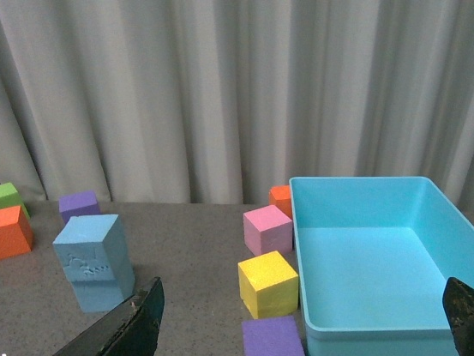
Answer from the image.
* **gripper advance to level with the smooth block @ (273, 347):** 15.3 cm
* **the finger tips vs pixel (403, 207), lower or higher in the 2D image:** lower
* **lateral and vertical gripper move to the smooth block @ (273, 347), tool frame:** 0.4 cm left, then 22.4 cm down
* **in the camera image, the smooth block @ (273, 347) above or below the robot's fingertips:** below
